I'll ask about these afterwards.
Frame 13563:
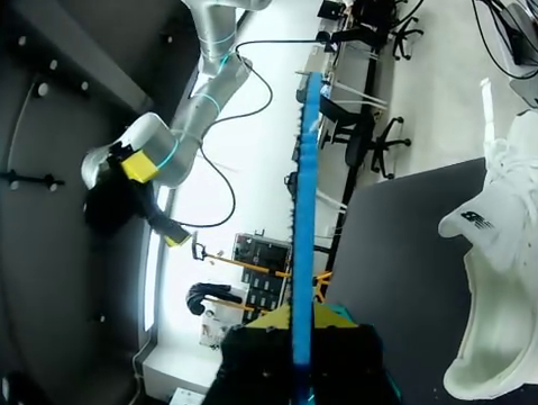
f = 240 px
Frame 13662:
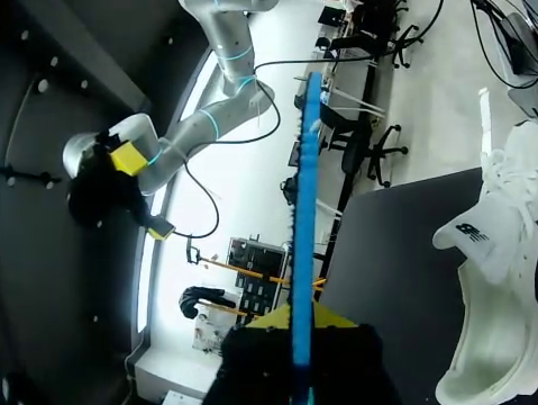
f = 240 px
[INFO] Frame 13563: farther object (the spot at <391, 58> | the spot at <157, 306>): The spot at <157, 306>
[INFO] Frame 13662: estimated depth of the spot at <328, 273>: 0.9 m
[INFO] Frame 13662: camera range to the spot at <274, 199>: 3.2 m
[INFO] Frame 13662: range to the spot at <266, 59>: 3.3 m
